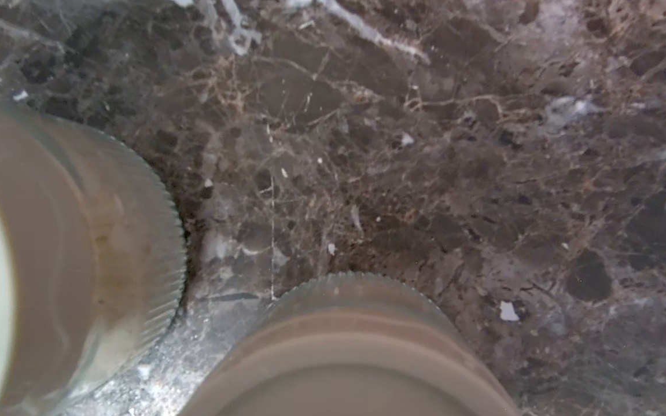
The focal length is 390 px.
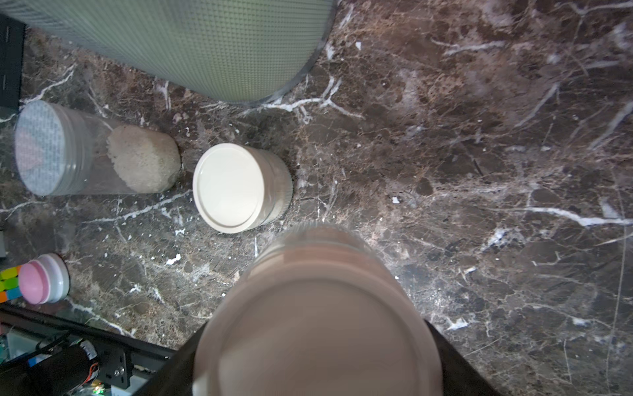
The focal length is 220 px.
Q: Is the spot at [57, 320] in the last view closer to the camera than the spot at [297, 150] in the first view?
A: no
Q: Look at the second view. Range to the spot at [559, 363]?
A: ~20.7 centimeters
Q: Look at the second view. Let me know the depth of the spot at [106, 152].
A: ~23.1 centimeters
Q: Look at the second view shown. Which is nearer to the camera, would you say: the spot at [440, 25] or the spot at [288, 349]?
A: the spot at [288, 349]
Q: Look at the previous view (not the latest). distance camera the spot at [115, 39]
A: ~14.6 centimeters
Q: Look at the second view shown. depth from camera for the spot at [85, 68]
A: ~35.3 centimeters
